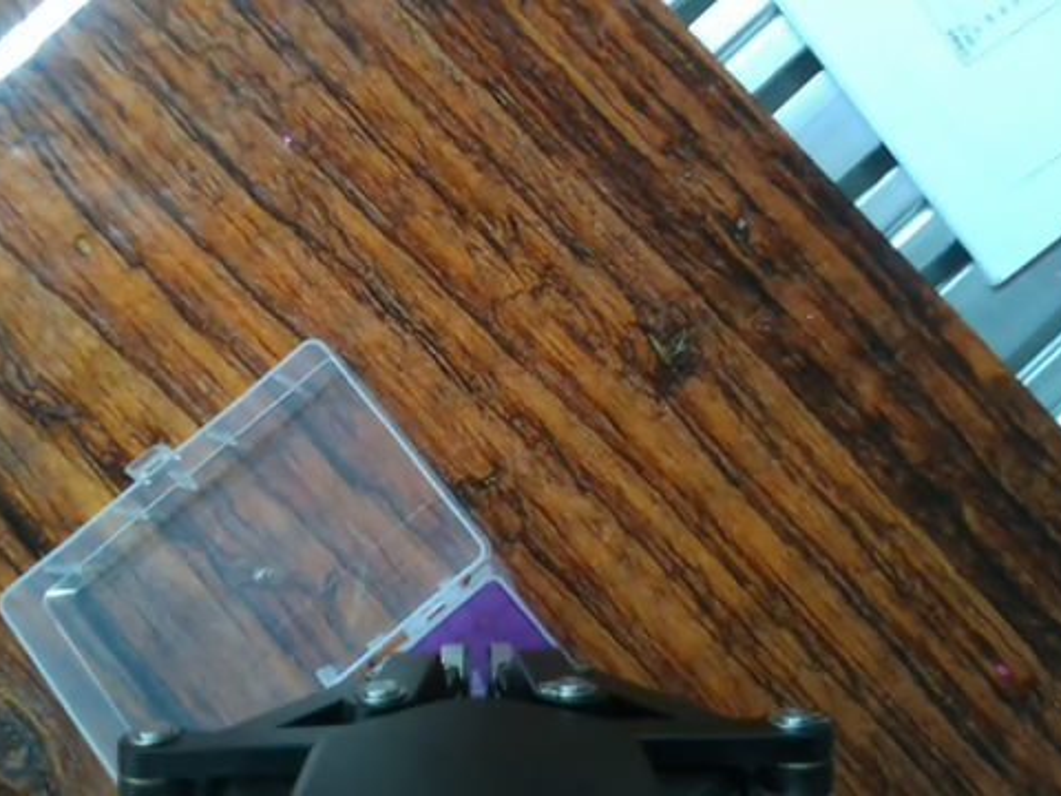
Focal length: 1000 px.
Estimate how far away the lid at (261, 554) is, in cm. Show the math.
Real span ≈ 13.5 cm
Endpoints: (59, 695), (413, 449)
Span in pixels = √((413 − 59)² + (695 − 449)²) = 431 px
Depth = focal length × real span ÷ span in pixels = 1000 × 13.5 ÷ 431 = 31.3 cm
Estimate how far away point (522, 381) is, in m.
0.326
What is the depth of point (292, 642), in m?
0.323
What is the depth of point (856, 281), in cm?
32.6
